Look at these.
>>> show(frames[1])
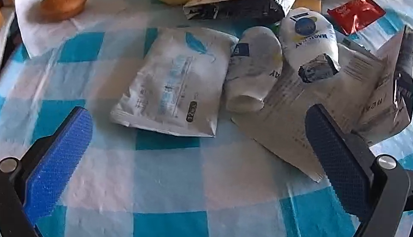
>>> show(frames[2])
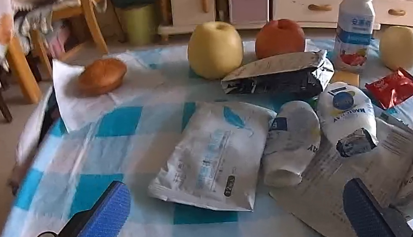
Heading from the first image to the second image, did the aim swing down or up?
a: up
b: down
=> a: up
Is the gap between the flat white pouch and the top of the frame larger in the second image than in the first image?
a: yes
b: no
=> a: yes
